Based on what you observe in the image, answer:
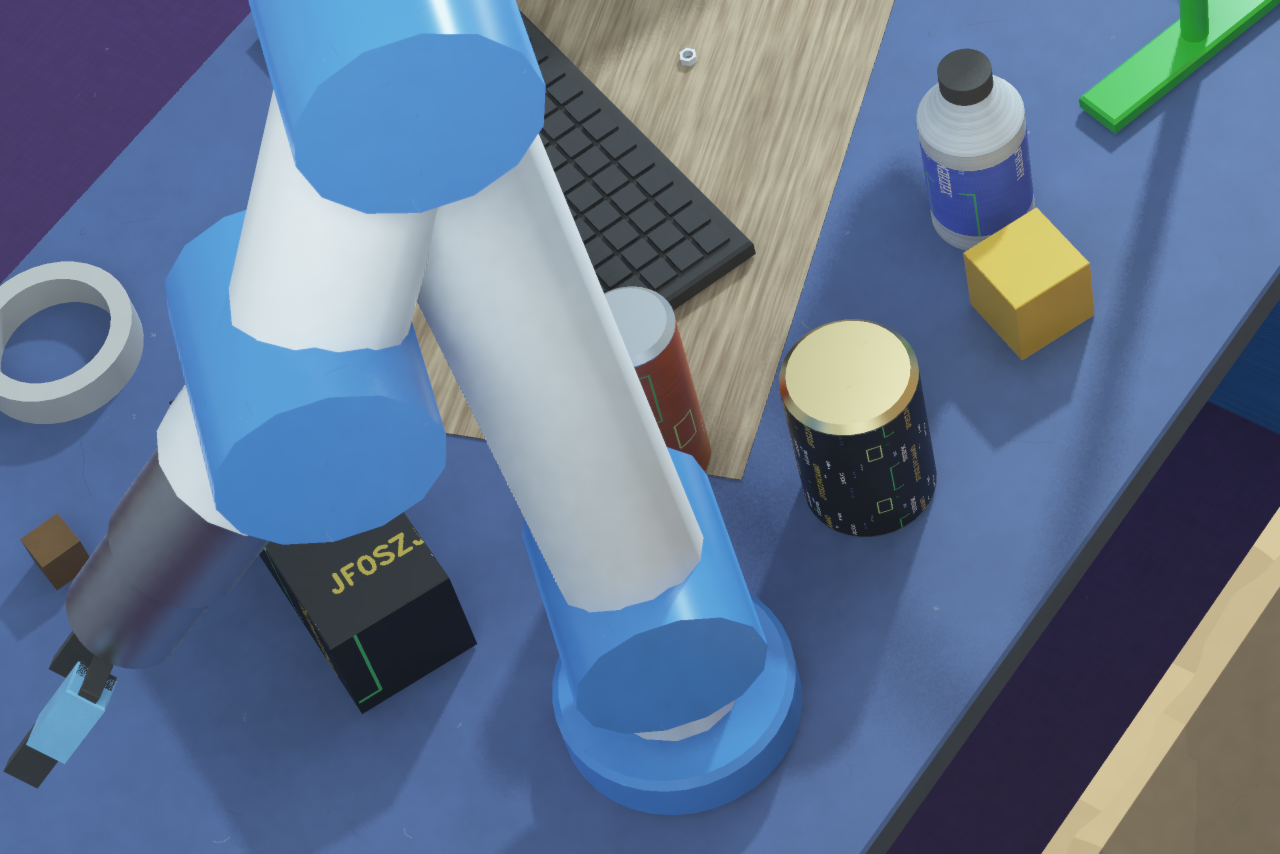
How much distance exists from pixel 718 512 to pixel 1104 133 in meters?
0.408

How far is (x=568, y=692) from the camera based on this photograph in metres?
1.690

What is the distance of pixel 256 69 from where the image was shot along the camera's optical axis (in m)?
2.021

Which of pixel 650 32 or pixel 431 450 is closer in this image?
pixel 431 450

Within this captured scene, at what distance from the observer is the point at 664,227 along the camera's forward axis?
1.872 metres

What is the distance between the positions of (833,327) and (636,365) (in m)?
0.108

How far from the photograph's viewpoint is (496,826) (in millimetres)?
1693

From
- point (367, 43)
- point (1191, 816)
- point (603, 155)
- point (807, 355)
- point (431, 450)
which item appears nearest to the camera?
point (367, 43)

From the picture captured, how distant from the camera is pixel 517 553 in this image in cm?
178.6

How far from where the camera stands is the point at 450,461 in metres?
1.828

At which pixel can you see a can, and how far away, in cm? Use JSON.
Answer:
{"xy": [859, 427], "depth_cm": 166.3}

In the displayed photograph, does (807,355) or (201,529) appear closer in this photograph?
(201,529)

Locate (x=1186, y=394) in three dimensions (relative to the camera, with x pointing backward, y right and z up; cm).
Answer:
(-176.9, 30.2, 1.8)

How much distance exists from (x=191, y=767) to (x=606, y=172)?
17.11 inches

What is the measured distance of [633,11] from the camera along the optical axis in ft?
6.536

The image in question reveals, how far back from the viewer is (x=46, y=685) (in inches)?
70.49

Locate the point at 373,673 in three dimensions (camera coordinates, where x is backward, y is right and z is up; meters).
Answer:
(-1.721, -0.143, -0.133)

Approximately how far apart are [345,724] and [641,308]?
0.921 feet
